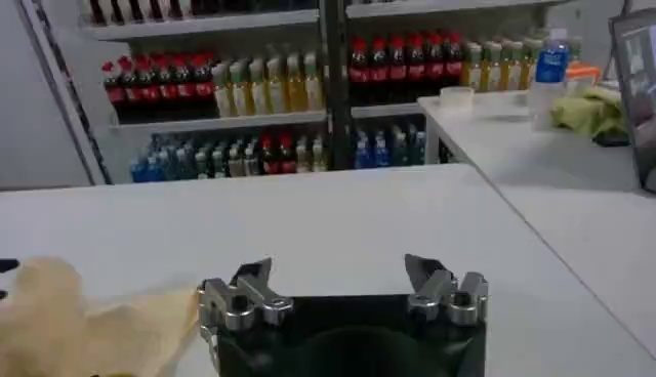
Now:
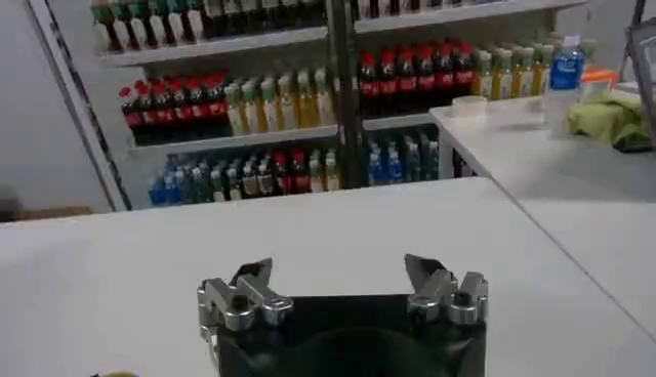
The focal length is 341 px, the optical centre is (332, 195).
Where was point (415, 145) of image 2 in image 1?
[403, 135]
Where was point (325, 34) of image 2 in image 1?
[316, 17]
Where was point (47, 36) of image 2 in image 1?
[27, 7]
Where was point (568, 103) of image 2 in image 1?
[553, 98]
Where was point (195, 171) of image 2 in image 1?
[179, 152]
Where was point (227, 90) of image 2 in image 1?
[214, 70]
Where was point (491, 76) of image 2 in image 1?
[480, 68]
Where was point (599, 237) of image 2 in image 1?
[574, 223]
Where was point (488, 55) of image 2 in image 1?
[478, 48]
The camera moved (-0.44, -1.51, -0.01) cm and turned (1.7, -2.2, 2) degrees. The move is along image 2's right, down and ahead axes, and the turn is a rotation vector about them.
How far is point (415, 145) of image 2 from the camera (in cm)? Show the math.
Same point in image 1: (403, 135)
Lens distortion: small
Corrected for the turn = (403, 135) rotated by (-1.7, 2.2, -2) degrees = (414, 142)
Parallax in y = 142 - 145 = -3 px, too small to triangulate
Estimated depth ≈ 138.3 cm
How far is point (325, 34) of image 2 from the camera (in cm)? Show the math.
Same point in image 1: (316, 17)
Lens distortion: small
Corrected for the turn = (316, 17) rotated by (-1.7, 2.2, -2) degrees = (323, 30)
Parallax in y = 30 - 34 = -4 px, too small to triangulate
Estimated depth ≈ 124.9 cm
